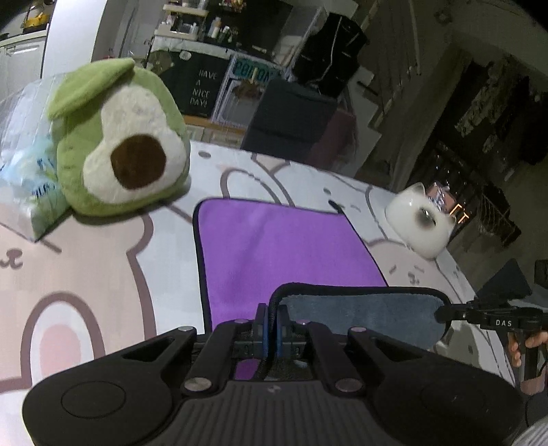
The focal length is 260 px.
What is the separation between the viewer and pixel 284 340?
100 millimetres

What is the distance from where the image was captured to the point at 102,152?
8.15 inches

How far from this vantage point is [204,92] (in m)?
1.64

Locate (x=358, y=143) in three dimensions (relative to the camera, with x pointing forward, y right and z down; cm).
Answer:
(227.0, 83.8, -105.3)

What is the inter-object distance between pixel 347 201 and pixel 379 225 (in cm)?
9.0

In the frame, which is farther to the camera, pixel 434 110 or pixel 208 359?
pixel 434 110

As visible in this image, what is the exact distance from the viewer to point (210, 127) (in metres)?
1.81

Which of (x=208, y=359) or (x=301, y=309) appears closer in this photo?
(x=208, y=359)

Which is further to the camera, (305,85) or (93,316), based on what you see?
(305,85)

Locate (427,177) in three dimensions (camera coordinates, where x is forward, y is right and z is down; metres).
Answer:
(2.604, 1.877, -0.881)

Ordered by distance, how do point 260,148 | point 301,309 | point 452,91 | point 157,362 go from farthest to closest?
point 452,91 > point 260,148 > point 301,309 > point 157,362

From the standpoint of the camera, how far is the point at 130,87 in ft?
0.69

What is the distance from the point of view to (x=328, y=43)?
4.595 feet

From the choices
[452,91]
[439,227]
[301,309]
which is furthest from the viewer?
[452,91]

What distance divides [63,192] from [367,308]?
0.32 meters

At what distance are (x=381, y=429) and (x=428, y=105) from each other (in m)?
3.38

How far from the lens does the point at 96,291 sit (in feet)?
0.66

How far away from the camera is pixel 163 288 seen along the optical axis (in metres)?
0.24

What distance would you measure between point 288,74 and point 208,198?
1.78m

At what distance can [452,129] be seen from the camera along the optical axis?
85.56 inches

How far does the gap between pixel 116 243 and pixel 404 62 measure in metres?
2.61

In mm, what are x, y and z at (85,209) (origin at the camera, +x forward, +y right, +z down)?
(222, -205, -44)

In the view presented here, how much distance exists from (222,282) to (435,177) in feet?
10.26
